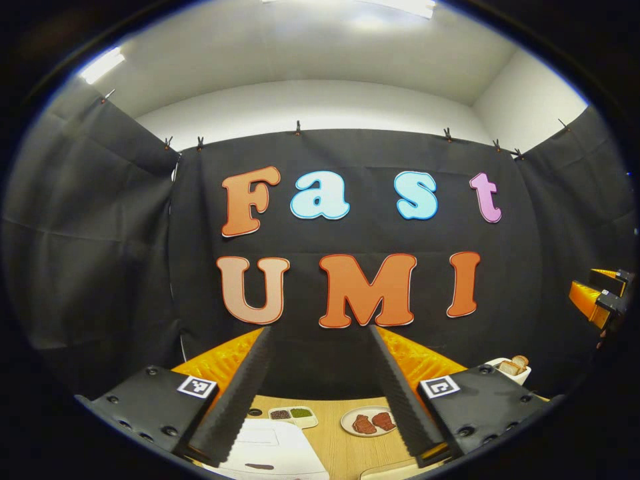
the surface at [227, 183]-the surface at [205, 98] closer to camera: the surface at [227, 183]
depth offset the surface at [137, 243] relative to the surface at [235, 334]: -6.2 inches
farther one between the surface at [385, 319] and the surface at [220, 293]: the surface at [220, 293]
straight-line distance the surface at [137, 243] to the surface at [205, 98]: 50.2 inches
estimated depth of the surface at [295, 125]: 40.7 inches
